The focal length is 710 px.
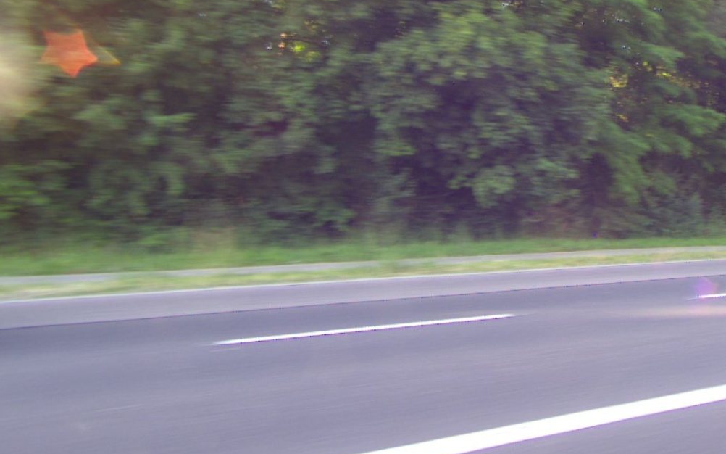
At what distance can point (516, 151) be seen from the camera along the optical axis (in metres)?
17.0

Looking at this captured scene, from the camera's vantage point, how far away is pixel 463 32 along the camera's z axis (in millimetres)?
13704

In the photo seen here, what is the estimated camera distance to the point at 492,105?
15.3 m

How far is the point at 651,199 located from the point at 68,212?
1590 centimetres

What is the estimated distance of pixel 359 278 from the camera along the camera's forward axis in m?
10.3

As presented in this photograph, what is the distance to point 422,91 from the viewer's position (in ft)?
49.9

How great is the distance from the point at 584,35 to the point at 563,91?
19.9 ft

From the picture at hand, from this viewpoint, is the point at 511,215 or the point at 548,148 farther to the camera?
the point at 511,215

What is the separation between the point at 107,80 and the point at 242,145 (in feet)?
9.66

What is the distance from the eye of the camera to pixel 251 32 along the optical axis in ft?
52.2

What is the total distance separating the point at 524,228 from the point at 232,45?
861 cm

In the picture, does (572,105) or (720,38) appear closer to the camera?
(572,105)

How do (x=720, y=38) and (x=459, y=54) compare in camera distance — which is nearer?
(x=459, y=54)

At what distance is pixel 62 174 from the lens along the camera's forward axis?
53.7ft

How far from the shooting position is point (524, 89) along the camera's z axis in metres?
15.2

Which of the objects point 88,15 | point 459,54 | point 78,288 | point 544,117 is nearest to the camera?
point 78,288

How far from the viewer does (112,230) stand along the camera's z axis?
15148 millimetres

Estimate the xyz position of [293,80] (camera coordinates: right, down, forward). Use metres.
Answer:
(-1.52, -3.15, 16.12)

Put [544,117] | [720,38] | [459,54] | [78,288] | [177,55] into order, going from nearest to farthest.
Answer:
[78,288] < [459,54] < [177,55] < [544,117] < [720,38]

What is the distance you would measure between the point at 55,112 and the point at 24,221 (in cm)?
910

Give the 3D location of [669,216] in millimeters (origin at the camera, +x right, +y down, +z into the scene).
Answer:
(9392, -280, 20867)

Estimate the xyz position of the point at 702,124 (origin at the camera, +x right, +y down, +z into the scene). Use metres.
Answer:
(10.57, -3.03, 20.96)

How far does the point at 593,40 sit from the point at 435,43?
32.0ft
